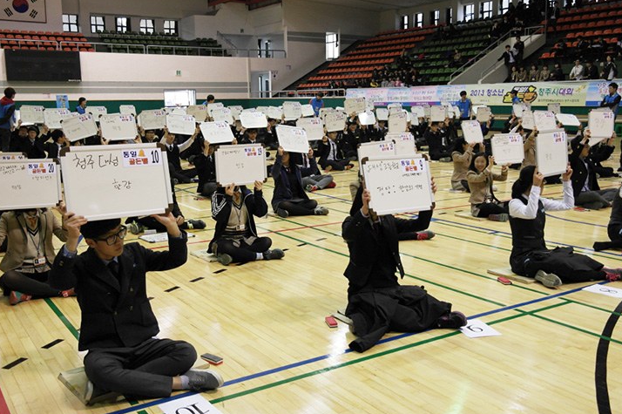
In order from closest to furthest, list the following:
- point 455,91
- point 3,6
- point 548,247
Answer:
point 548,247 → point 455,91 → point 3,6

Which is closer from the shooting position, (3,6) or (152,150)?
(152,150)

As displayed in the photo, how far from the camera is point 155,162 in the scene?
4.16 meters

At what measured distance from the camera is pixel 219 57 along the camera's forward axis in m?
34.1

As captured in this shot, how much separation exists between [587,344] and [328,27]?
123ft

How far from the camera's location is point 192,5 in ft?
125

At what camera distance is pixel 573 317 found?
18.1 feet

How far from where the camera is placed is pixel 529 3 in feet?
97.4

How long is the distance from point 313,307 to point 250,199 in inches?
89.8

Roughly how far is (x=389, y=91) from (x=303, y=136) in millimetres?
18723

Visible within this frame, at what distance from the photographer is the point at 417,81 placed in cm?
2891

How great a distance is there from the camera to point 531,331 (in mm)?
5190

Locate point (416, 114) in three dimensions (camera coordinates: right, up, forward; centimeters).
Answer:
(426, 372, 2358)

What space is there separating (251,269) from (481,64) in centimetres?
2446

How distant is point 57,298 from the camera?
639cm

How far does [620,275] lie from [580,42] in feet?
67.2

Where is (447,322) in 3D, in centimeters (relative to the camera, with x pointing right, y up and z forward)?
(122, -103, 526)

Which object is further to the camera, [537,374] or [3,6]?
[3,6]

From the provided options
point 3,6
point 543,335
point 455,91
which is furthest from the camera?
point 3,6

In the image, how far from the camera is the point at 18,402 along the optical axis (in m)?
4.05

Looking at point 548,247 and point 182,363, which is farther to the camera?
point 548,247

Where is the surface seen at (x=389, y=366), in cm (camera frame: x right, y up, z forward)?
(60, -122, 451)

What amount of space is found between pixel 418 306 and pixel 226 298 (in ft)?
6.99
